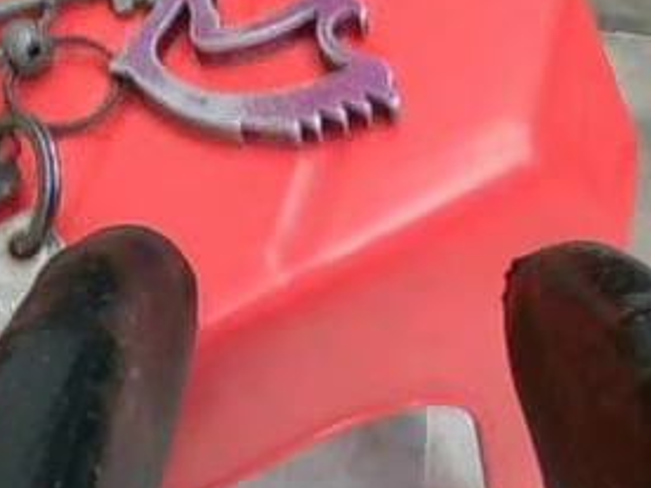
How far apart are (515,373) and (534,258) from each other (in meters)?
0.01

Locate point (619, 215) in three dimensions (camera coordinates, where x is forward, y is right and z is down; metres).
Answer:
(0.219, 0.067, -0.006)

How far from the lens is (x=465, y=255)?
0.598 ft

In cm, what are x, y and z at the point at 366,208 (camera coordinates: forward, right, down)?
(17.0, 0.7, -0.6)

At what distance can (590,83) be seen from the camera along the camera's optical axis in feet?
0.69

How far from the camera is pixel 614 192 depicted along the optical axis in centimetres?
21.6

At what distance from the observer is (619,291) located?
7.9 centimetres

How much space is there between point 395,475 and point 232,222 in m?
0.45

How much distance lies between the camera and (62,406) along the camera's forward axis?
0.06 metres

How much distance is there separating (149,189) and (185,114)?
1.5 centimetres

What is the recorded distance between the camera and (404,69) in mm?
183

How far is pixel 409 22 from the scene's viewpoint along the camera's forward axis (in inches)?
7.46

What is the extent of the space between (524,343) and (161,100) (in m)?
0.10

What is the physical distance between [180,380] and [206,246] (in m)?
0.07

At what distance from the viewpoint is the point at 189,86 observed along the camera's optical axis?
0.17 m

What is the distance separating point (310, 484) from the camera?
0.59 m

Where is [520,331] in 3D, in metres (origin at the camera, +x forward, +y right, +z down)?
(0.099, 0.020, 0.009)

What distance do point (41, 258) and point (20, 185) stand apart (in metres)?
0.02
